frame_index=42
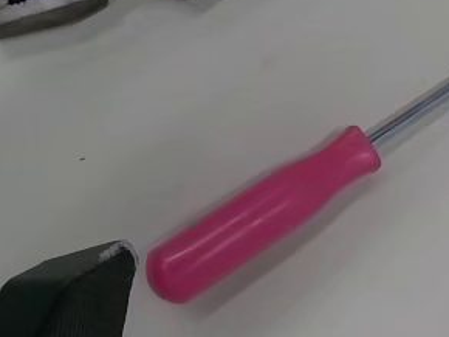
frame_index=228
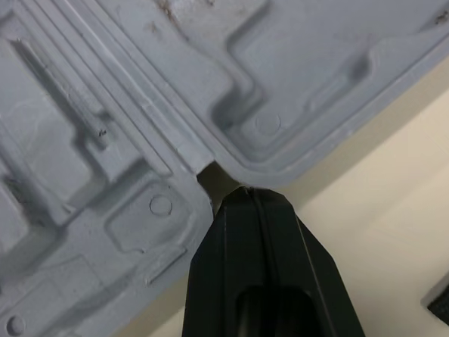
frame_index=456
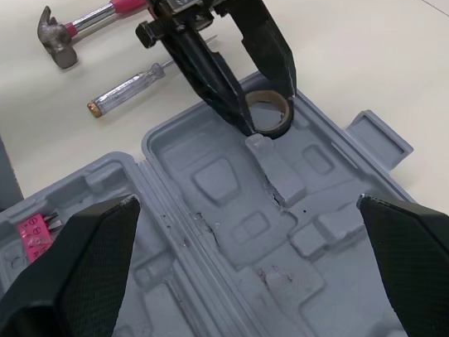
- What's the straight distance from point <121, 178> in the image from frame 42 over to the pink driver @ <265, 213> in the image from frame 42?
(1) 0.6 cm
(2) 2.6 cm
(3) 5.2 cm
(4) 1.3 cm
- 3
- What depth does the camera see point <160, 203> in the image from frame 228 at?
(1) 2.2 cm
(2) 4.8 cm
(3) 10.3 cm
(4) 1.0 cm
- 3
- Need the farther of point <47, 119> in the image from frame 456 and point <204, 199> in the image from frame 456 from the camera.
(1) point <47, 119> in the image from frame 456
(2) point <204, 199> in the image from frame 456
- 1
